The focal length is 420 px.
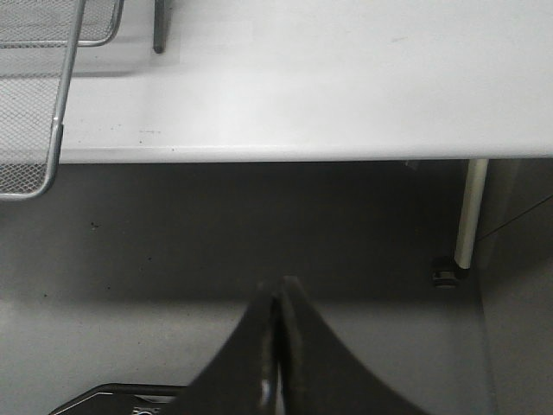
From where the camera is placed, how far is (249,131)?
406 mm

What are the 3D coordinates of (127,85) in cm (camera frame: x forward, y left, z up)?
(42.8, 14.6, 11.2)

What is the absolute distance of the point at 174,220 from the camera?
115.5 cm

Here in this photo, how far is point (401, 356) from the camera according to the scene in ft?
3.31

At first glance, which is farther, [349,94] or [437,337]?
[437,337]

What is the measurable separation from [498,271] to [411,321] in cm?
25.8

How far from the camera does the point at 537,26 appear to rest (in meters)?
0.43

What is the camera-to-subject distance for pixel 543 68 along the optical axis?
1.360 ft

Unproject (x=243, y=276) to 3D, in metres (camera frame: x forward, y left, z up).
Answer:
(1.099, 0.079, -0.203)

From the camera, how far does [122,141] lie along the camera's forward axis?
40.8cm

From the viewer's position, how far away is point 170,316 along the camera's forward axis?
107.9 centimetres

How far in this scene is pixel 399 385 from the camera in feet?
3.24

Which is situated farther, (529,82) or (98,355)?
(98,355)

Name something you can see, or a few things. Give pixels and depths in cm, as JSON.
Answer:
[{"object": "table leg", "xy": [467, 216], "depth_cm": 93.7}]

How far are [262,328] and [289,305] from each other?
11 millimetres

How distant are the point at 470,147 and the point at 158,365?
36.13 inches

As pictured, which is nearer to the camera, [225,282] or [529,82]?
[529,82]

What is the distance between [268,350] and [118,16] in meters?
0.39
